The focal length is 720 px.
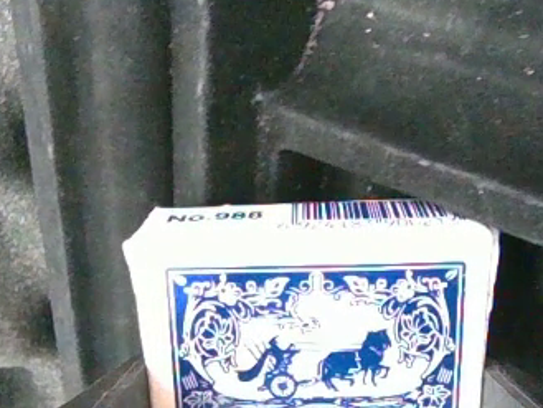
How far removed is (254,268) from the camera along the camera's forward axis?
0.414 feet

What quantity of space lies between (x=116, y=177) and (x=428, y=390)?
75 millimetres

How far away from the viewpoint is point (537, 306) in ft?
0.464

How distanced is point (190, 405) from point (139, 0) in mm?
75

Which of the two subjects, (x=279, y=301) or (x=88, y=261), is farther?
(x=88, y=261)

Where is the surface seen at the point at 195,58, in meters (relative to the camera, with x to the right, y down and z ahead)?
(-0.014, -0.028, 0.140)

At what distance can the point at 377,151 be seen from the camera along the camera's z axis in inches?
5.25

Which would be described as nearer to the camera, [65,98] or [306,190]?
[65,98]

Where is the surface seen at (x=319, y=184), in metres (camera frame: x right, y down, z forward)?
(0.011, -0.004, 0.160)

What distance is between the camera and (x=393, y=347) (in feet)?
0.429

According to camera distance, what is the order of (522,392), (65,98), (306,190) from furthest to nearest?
(306,190) > (65,98) > (522,392)

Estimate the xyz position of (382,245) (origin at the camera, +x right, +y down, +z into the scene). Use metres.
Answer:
(0.020, 0.007, 0.125)

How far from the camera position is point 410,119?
0.436ft

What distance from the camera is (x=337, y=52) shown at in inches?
5.75

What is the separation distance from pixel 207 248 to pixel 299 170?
3.9 centimetres

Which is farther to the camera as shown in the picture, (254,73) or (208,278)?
(254,73)

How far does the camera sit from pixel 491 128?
0.414 ft

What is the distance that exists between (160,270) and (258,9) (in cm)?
5.4

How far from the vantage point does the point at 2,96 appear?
0.155m

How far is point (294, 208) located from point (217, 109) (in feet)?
0.093

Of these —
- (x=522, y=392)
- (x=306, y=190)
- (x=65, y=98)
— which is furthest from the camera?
(x=306, y=190)

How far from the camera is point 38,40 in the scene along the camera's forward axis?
5.14 inches

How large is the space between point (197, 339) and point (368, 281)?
0.033 m
